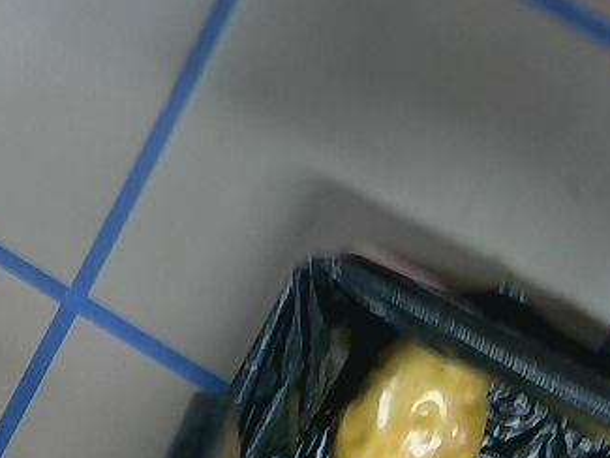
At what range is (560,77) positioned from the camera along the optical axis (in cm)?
39.1

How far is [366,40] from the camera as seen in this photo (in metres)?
0.41

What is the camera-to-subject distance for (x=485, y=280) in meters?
0.41

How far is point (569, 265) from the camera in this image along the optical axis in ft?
1.32

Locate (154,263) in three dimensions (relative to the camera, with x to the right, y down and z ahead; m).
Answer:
(-0.073, 0.017, 0.438)

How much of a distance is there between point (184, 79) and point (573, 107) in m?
0.18

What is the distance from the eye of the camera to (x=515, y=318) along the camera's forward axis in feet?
1.33

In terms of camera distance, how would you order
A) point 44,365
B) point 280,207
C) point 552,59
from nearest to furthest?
point 552,59 → point 280,207 → point 44,365

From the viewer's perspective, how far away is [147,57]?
16.75 inches

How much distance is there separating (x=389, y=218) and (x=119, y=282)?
0.452ft

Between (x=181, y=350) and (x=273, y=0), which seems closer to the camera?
(x=273, y=0)

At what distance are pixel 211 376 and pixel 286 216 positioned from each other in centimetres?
8.9

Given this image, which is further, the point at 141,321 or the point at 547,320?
the point at 141,321

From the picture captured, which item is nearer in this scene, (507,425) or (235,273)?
(507,425)

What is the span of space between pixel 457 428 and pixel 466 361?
0.207ft

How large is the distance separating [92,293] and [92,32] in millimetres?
127

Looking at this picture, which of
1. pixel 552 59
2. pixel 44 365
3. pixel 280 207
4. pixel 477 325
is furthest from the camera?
pixel 44 365

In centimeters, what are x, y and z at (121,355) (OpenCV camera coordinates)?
(-9.1, 6.3, 44.8)

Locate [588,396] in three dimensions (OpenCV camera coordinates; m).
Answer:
(0.102, 0.060, 0.310)

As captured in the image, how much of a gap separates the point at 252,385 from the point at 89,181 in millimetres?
159

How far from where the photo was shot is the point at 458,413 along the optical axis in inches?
14.88

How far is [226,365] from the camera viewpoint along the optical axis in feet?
1.44

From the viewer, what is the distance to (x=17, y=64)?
438 mm
